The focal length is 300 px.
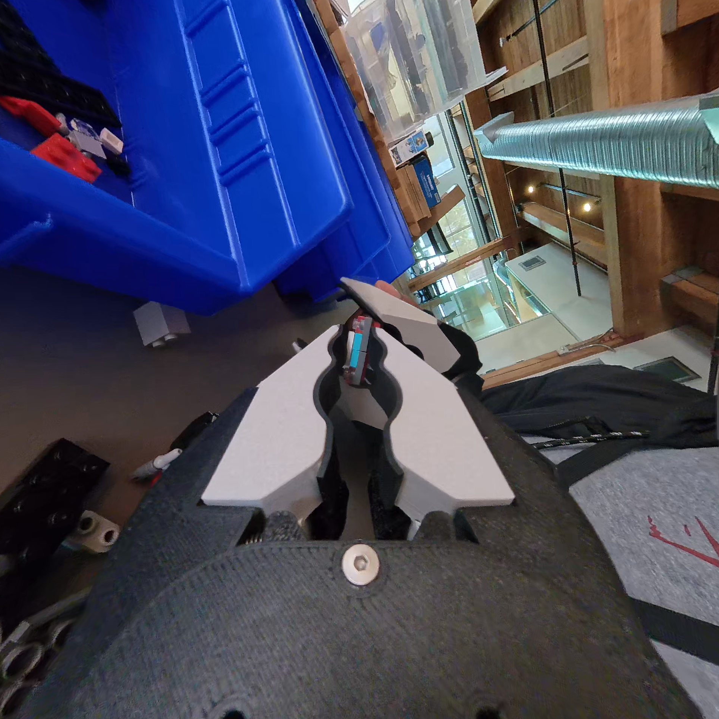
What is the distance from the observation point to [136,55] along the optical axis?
0.163 m

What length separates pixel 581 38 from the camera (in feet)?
10.575

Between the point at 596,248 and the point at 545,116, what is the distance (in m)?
2.027

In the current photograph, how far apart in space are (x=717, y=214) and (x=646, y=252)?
53.3 centimetres

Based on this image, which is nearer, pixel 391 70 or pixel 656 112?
pixel 391 70

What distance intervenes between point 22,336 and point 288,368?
0.275 feet

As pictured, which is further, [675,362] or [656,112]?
[675,362]

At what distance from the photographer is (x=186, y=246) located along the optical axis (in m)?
0.101

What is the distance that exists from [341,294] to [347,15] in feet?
4.886

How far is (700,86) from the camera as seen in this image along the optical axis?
250.3 cm

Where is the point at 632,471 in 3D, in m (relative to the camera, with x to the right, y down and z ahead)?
(0.213, 0.087, 0.237)

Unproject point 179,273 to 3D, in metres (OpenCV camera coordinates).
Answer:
(-0.060, -0.029, 0.101)

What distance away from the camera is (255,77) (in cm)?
13.7

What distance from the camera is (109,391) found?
11.3 cm

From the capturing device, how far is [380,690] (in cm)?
3.9

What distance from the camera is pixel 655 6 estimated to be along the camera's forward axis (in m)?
2.272

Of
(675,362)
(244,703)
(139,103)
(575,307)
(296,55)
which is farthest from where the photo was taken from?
(575,307)
